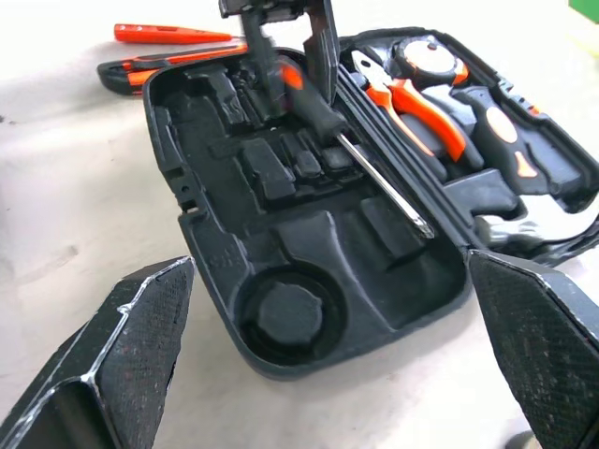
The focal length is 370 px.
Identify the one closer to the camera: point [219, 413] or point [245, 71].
Point [219, 413].
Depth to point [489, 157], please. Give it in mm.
Approx. 255 millimetres.
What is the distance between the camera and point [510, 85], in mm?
Approx. 289 millimetres.
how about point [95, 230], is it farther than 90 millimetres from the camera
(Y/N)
Y.
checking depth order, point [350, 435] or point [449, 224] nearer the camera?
Point [350, 435].
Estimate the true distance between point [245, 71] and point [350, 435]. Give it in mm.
Approx. 251 millimetres.
